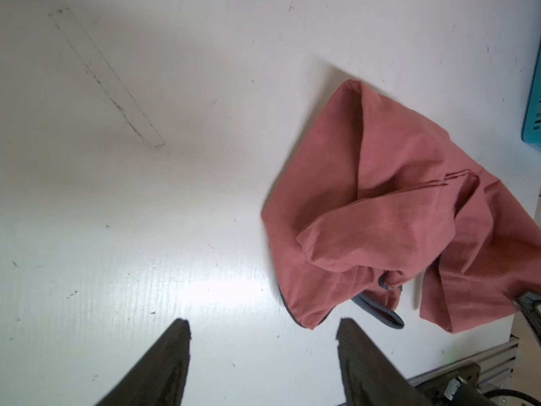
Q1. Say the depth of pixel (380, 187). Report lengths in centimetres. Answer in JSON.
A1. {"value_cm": 20.4}

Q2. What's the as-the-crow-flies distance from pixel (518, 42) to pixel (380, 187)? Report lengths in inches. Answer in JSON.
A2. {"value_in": 17.3}

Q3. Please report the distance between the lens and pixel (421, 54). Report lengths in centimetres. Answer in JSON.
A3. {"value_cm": 28.6}

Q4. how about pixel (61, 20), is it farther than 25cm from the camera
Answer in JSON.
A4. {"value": false}

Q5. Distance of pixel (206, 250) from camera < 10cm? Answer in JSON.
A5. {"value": false}

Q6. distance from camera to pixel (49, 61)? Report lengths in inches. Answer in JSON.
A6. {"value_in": 5.3}

